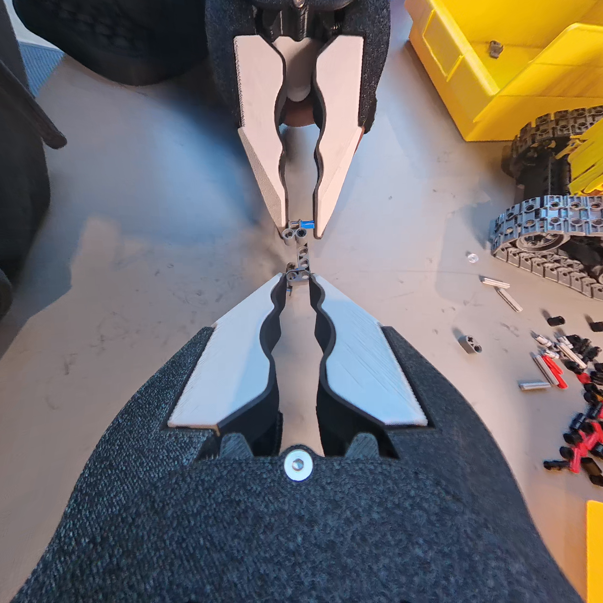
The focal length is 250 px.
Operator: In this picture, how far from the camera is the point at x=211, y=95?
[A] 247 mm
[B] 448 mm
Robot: A
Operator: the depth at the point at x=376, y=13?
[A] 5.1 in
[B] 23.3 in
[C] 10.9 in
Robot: A
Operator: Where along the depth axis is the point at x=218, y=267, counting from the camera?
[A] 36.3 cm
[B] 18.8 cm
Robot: B
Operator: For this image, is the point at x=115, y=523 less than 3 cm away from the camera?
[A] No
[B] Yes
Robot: A
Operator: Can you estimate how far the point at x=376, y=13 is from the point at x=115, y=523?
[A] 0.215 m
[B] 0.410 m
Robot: A
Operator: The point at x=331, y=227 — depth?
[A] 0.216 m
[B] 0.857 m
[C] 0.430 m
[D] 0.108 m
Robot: A
